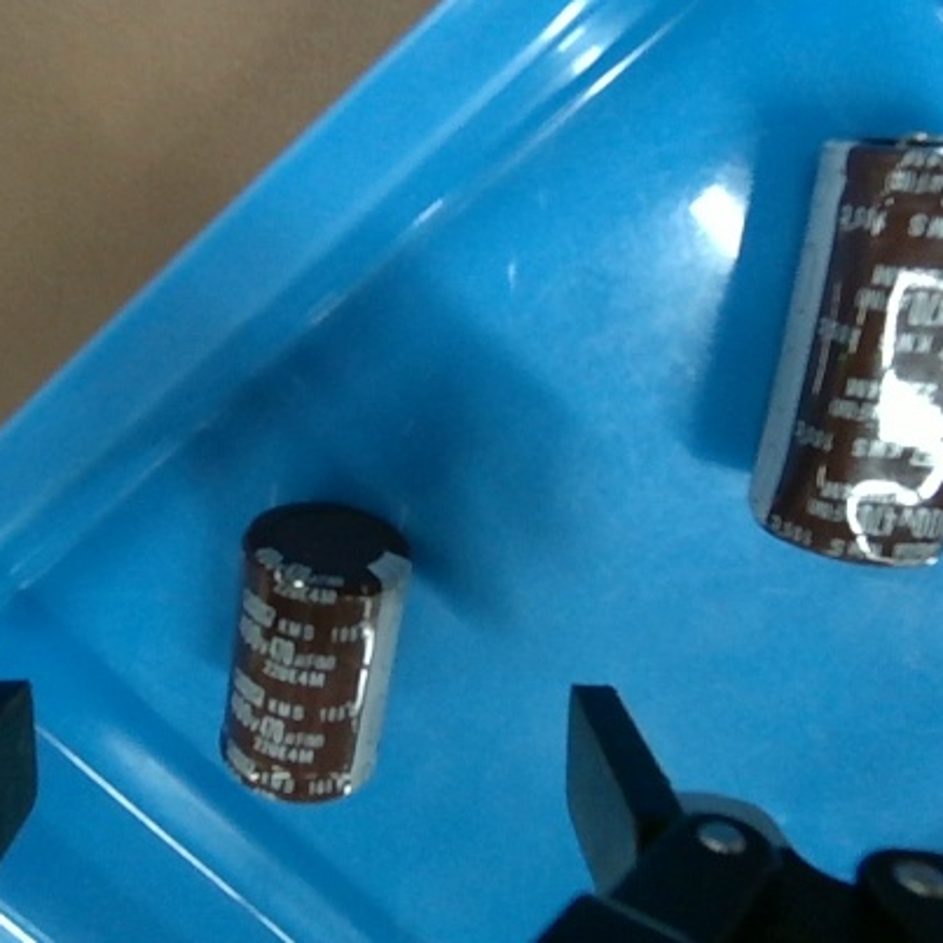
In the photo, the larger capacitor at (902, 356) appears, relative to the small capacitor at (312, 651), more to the right.
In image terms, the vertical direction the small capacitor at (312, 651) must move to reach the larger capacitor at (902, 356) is up.
